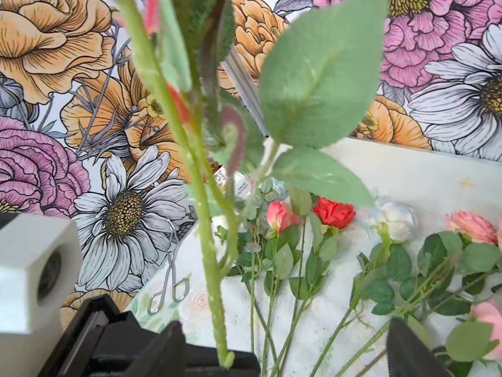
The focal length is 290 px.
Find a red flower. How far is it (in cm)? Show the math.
Location: (335, 214)
Edges: (313, 209), (353, 218)
Size in the image = √((353 − 313)² + (218 − 209)²) = 41 px
True size ≈ 7.4 cm
Distance = focal length × true size / size in the image = 290 × 7.4 / 41 = 52.3 cm
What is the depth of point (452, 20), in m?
0.407
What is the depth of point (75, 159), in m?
0.587
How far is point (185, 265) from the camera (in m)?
0.655
